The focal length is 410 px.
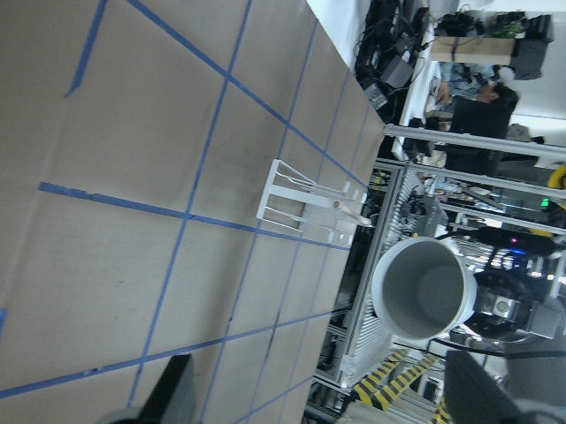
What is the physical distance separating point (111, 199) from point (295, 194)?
0.393m

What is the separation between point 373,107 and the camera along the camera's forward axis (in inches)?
55.68

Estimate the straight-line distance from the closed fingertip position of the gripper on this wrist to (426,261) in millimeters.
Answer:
267

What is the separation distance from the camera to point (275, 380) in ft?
3.826

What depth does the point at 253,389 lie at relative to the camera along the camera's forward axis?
104.7cm

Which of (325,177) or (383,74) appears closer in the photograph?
(325,177)

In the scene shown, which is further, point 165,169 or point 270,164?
point 270,164

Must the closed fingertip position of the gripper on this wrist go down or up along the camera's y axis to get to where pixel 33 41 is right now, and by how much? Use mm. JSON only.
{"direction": "up", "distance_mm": 227}

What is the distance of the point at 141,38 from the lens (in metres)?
0.510

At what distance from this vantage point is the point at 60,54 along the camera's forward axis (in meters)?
0.429

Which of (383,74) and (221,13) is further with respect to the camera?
(383,74)

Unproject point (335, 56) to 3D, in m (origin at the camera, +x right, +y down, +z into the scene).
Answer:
(0.124, -0.389, 1.018)

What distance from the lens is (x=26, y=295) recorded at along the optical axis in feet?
1.497

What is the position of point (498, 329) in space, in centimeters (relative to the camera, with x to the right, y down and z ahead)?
(21.3, 11.5, 40.9)

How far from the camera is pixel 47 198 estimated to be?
1.483 ft

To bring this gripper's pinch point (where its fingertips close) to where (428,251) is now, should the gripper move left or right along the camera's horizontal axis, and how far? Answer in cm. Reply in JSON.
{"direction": "right", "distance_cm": 12.1}

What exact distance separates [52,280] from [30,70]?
0.769 ft

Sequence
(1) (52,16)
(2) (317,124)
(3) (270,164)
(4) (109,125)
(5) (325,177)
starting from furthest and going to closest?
(5) (325,177) → (2) (317,124) → (3) (270,164) → (4) (109,125) → (1) (52,16)

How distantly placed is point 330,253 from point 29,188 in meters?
0.997

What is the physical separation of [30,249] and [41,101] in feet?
0.526

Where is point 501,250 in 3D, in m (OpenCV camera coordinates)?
(0.241, 0.041, 0.457)

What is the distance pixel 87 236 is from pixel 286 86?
50.7 centimetres

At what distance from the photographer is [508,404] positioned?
0.357ft

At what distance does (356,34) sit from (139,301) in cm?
100.0

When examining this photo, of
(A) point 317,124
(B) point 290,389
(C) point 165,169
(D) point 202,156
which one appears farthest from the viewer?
(B) point 290,389

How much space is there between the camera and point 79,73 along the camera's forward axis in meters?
0.451

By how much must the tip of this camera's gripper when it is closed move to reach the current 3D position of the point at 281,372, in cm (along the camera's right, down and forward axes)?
(-2.4, 40.5, 103.3)
